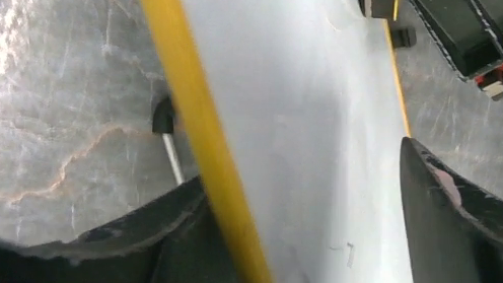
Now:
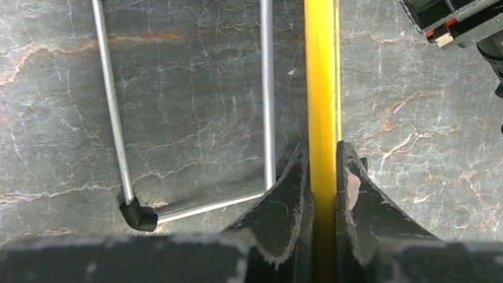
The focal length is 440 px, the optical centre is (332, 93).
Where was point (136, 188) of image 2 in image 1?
hidden
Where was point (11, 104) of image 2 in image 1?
[79, 179]
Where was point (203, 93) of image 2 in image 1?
hidden
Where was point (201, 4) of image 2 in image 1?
hidden
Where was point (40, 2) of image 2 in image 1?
[127, 86]
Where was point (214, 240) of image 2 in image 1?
on the gripper
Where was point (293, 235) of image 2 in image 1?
on the gripper
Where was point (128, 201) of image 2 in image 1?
out of view
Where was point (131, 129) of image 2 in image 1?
hidden
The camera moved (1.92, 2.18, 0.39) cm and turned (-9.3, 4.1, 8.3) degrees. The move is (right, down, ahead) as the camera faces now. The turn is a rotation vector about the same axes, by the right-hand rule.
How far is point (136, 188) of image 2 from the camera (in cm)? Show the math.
Same point in image 1: hidden, so can't triangulate
Estimated depth ≈ 26.1 cm
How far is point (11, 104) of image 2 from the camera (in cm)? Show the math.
Same point in image 1: (79, 179)
Lens distortion: small
With the camera's turn undone = (79, 179) rotated by (9.3, -4.1, -8.3) degrees = (53, 147)
Disparity in y = 147 - 104 = 43 px
Pixels from centre = 147 - 93 = 54 px
Depth = (focal length × move down - pixels from centre × move ahead) / disparity = (440 × 2.18 - 54 × 0.39) / 43 = (959.2 - 21.06) / 43 = 938.14 / 43 = 21.8 cm
